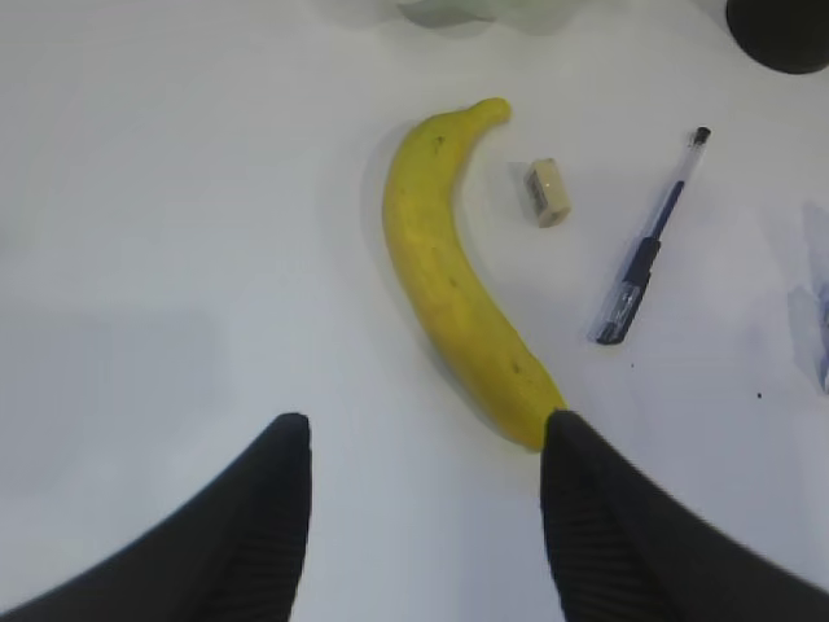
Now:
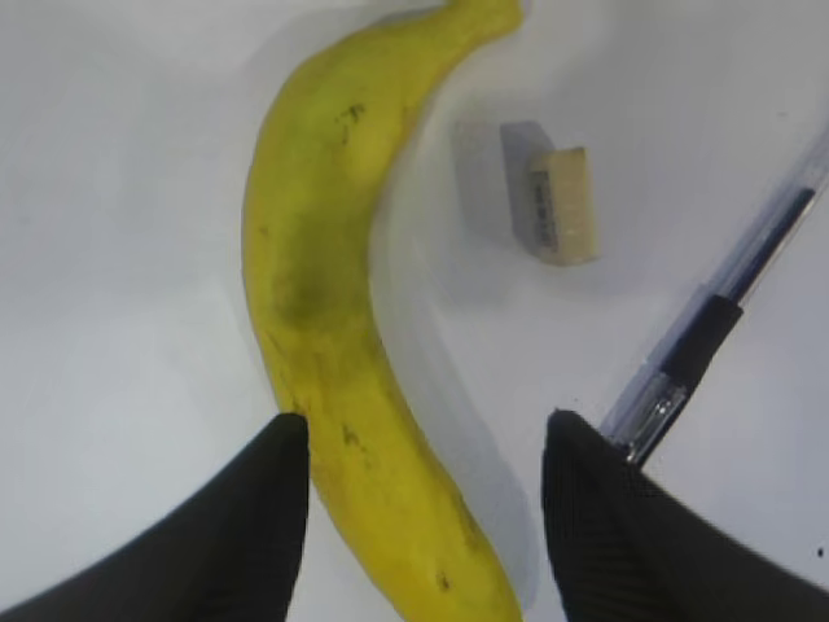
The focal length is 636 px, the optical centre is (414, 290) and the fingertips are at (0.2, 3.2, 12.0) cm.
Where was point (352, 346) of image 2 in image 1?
[449, 242]
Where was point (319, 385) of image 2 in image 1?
[434, 261]
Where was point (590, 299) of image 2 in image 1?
[572, 246]
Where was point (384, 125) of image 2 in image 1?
[453, 148]
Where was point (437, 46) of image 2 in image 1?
[473, 118]
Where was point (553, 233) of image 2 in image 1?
[544, 199]
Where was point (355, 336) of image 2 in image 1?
[450, 239]
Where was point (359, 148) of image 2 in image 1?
[443, 157]
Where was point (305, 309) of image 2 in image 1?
[424, 225]
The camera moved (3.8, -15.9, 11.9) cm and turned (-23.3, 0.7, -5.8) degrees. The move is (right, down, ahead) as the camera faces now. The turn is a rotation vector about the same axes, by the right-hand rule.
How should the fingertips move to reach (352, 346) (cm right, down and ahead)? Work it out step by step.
Match in image 1: (449, 242)
Lens distortion: small
Without the rotation = (449, 242) rotated by (23.3, -0.7, 5.8) degrees = (465, -38)
Parallax in y = -38 - 346 = -384 px
Pixels from centre = -38 - 290 = -328 px
Depth = (focal length * move down - pixels from centre * move ahead) / parallax = (636 * (-15.9) - (-328) * 11.9) / (-384) = (-10112.4 - (-3903.2)) / (-384) = -6209.2 / (-384) = 16.2 cm
Right of the camera = (x - centre x) * depth / focal length = (352 - 414) * 16.2 / 636 = -1.6 cm
Down from the camera = (y - centre y) * depth / focal length = (346 - 290) * 16.2 / 636 = 1.4 cm
From the fingertips = (right, down, depth) - fingertips = (-1.6, 1.4, 16.2) - (0.2, 3.2, 12.0) = (-1.8, -1.8, 4.2) cm
Is that point where the fingertips would close? no
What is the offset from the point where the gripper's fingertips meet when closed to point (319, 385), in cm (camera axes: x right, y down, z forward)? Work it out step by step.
Match in image 1: (434, 261)
Lens distortion: small
Without the rotation = (434, 261) rotated by (23.3, -0.7, 5.8) degrees = (445, -16)
Parallax in y = -16 - 385 = -401 px
Pixels from centre = -16 - 290 = -306 px
Depth = (focal length * move down - pixels from centre * move ahead) / parallax = (636 * (-15.9) - (-306) * 11.9) / (-401) = (-10112.4 - (-3641.4)) / (-401) = -6471 / (-401) = 16.1 cm
Right of the camera = (x - centre x) * depth / focal length = (319 - 414) * 16.1 / 636 = -2.4 cm
Down from the camera = (y - centre y) * depth / focal length = (385 - 290) * 16.1 / 636 = 2.4 cm
From the fingertips = (right, down, depth) - fingertips = (-2.4, 2.4, 16.1) - (0.2, 3.2, 12.0) = (-2.6, -0.8, 4.1) cm
Is that point where the fingertips would close? no
